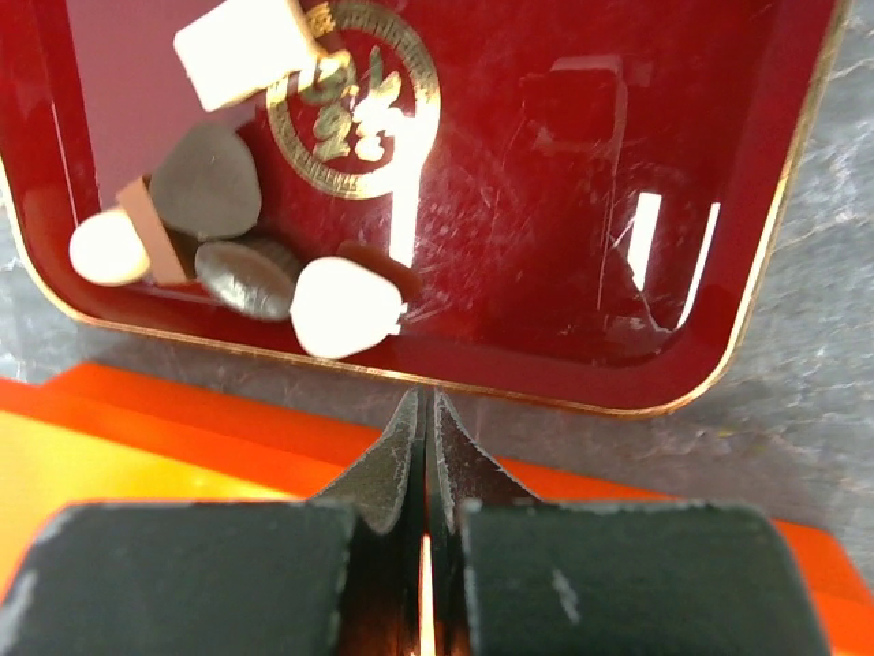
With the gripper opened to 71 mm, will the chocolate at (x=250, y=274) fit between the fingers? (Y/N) Y.
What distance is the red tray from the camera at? 158 mm.
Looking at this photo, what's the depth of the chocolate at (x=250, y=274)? 172 mm.
